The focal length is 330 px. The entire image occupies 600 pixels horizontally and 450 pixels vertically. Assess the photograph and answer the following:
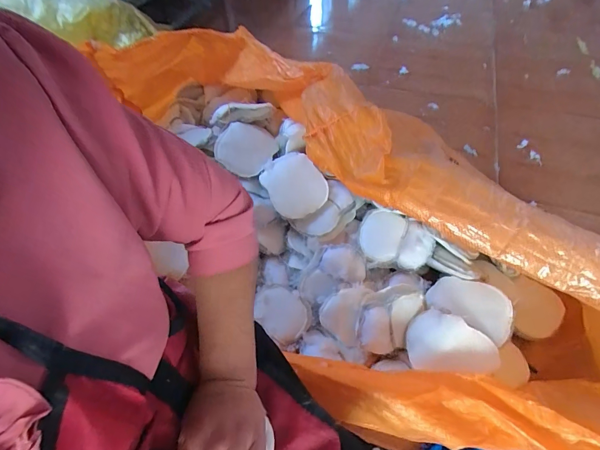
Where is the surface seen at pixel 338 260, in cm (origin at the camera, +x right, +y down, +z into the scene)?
(8.9, 8.2, 76.1)

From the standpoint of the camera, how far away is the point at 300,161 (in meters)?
0.830

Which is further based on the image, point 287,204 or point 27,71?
point 287,204

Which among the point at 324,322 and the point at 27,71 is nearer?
the point at 27,71

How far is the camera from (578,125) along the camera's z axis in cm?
142.0

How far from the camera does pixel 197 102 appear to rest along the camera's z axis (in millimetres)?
1048

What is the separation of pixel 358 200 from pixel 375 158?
0.447 meters

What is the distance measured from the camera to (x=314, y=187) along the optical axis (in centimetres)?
80.4

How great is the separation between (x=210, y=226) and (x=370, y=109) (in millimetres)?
277

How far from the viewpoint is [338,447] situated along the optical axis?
35.9cm

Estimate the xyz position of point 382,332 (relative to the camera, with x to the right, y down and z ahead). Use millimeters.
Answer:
(181, 235, 716)

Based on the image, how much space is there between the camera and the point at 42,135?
0.624 ft

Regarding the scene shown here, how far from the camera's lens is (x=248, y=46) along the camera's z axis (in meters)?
0.836

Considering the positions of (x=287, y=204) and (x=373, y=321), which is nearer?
(x=373, y=321)

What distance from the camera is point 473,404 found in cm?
58.9

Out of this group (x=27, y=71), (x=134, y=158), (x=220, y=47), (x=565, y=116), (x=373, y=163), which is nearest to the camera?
(x=27, y=71)

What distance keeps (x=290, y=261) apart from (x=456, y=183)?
0.503 meters

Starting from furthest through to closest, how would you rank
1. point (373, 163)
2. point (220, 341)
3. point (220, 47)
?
1. point (220, 47)
2. point (373, 163)
3. point (220, 341)

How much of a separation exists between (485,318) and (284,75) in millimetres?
725

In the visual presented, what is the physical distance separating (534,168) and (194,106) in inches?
48.41

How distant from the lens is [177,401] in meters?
0.343

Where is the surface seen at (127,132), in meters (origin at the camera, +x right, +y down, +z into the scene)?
(-0.128, -0.069, 0.243)

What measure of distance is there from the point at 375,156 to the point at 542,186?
43.48 inches
